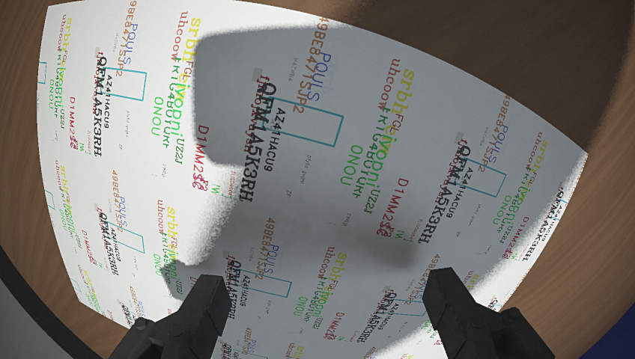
In the wrist cam, what up/down offset separates the end effector's pointing axis from the sheet of paper seen at (284, 174) in cm?
Up 4.3 cm
How far into the scene is the sheet of paper seen at (284, 174), counting from the camera in cm?
9.3 cm
How far from the tips of my gripper is point (329, 259) in cm?
1.6 cm
Verify: TCP axis passes within 5 cm of point (150, 21). (Y/N)
N
Forward gap along the approach axis between gripper tips and point (137, 309) in cm?
1.3 cm
From the wrist camera view, is the sheet of paper seen at (284, 174) on the gripper's left side? (Y/N)
Y
